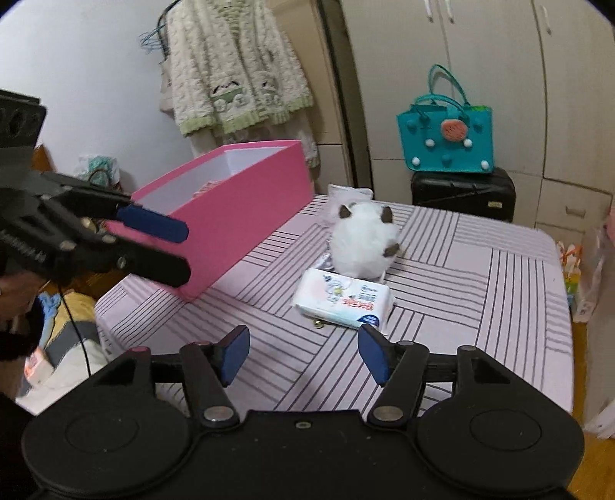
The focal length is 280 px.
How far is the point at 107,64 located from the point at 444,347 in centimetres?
168.7

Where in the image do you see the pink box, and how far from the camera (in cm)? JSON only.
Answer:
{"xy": [231, 215], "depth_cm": 35.0}

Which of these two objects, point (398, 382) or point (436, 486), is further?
point (398, 382)

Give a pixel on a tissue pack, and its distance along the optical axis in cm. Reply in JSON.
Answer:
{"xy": [346, 302], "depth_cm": 24.4}

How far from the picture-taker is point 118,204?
0.579ft

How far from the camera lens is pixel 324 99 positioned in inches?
43.74

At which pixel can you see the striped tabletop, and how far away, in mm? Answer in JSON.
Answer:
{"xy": [481, 269], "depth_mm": 273}

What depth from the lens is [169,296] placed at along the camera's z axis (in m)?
0.345

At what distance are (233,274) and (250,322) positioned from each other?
3.76 inches

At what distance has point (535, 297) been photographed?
0.222 meters

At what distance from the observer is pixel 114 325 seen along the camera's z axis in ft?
1.042

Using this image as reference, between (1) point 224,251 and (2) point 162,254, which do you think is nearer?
(2) point 162,254

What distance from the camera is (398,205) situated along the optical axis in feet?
1.377

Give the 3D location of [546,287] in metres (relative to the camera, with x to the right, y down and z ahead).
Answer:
(0.264, 0.021, 0.226)

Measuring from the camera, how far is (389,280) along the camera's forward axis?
0.960 feet

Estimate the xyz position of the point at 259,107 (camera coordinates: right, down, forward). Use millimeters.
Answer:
(-163, -606, 957)

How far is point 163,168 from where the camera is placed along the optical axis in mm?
1375

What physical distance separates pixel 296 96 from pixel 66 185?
1074mm

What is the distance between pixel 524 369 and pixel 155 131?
1.678m

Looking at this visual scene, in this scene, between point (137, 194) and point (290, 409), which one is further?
point (137, 194)
